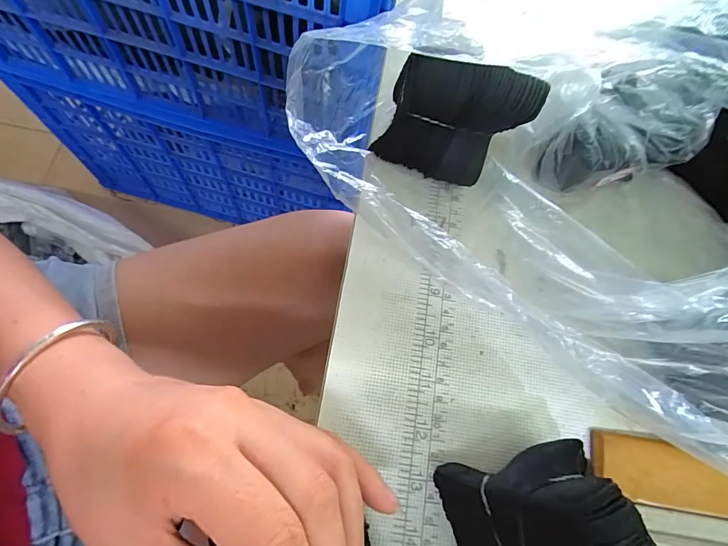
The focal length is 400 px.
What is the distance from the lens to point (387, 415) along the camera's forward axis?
0.216m

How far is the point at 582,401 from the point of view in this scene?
9.05 inches

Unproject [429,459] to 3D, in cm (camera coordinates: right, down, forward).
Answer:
(3.5, 9.9, 21.1)

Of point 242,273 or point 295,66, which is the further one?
point 242,273

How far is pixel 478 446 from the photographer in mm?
215

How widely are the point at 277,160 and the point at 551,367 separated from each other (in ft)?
1.956

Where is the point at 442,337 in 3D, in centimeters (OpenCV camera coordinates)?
(4.6, 3.8, 23.3)

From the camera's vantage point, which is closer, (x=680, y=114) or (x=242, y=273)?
(x=680, y=114)

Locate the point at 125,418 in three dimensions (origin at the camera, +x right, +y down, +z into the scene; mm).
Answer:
(-87, 53, 145)

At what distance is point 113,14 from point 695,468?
728mm

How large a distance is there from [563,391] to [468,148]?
152 mm

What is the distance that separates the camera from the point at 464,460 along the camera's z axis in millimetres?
211

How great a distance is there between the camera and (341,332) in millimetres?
228

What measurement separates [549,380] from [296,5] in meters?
0.449

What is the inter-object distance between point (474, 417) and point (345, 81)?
0.225 metres

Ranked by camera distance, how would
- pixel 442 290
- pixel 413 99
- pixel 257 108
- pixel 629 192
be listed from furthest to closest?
pixel 257 108
pixel 629 192
pixel 442 290
pixel 413 99

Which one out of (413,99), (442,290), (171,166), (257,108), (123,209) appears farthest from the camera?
(123,209)

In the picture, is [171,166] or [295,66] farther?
[171,166]

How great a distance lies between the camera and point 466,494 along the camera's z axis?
0.589 ft

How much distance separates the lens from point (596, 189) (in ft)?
0.891

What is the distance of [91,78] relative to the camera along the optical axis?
0.644 metres

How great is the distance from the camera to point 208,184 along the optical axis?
878 mm

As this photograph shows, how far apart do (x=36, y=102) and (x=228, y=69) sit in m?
0.451
